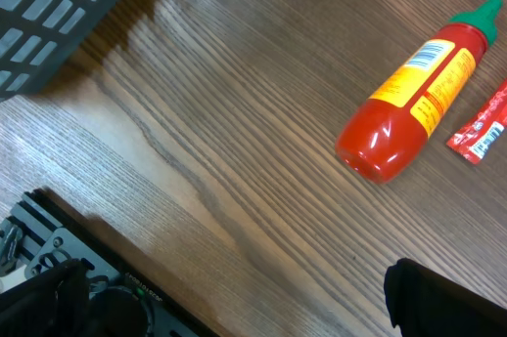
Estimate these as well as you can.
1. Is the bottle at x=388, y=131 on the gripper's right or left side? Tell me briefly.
It's right for the bottle.
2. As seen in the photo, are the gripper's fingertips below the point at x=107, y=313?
No.
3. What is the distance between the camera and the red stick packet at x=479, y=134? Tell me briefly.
It's roughly 28.7 cm from the lens.
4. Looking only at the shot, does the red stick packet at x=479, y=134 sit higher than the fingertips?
Yes.
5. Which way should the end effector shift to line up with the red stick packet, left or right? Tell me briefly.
Should be right.
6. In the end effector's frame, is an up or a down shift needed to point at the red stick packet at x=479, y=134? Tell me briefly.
Move down.
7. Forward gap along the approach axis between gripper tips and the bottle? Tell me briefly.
16.7 cm forward.
